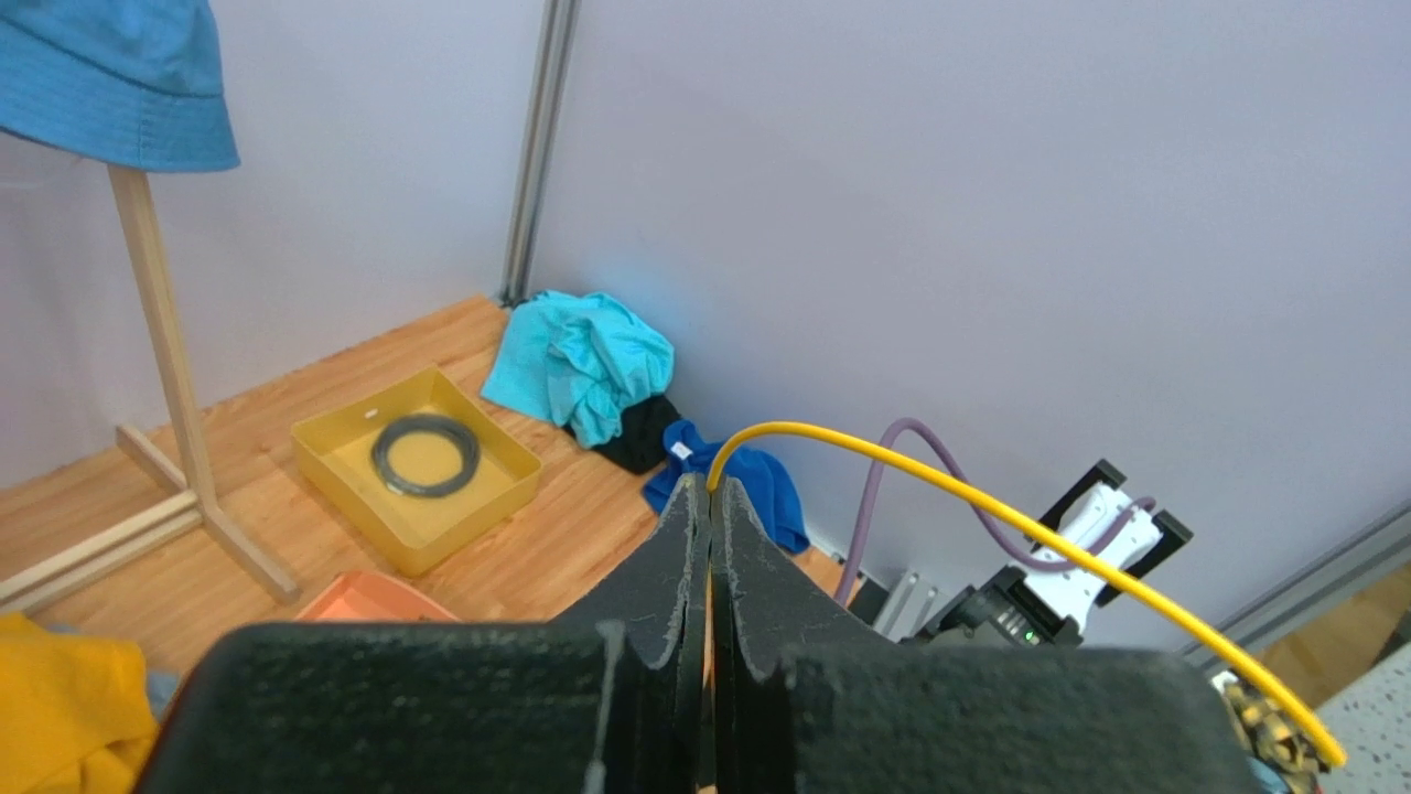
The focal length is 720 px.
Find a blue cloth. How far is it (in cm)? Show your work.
Pixel: (585, 360)
Endpoints: (508, 327), (647, 396)
Size in the image = sqrt((647 - 508)**2 + (396 - 327)**2) = 155 px
Physical size ~ 22.0 cm
Depth = focal length * physical size / size in the image = 720 * 22.0 / 155 = 102.2 cm
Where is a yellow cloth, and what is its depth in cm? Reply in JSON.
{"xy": [75, 718], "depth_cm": 47.2}
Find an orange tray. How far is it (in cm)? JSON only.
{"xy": [365, 597], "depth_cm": 69.7}
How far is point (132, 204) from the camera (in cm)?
47.1
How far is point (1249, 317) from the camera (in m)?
0.63
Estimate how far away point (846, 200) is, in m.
0.78
